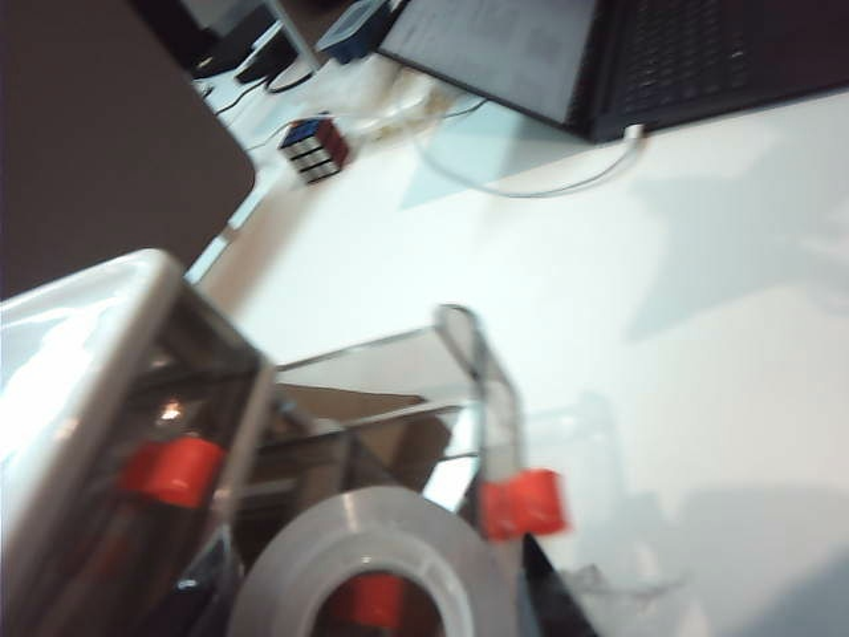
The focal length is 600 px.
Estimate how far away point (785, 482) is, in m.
0.299
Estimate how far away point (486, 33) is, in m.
0.611
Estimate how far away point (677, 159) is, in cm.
49.6
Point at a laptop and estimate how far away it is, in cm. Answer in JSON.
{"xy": [590, 67], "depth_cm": 63.3}
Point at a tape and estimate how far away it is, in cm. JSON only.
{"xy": [369, 530], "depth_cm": 10.2}
